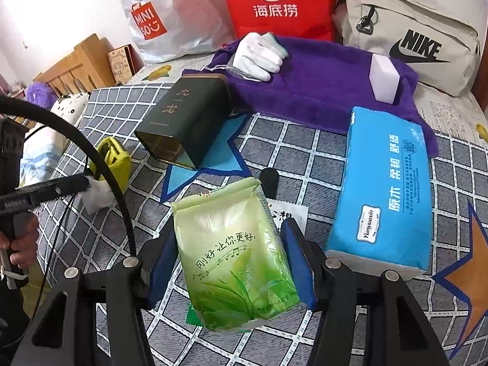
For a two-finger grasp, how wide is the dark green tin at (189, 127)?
It's about 9.1 centimeters across.
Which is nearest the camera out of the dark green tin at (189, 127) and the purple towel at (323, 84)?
That's the dark green tin.
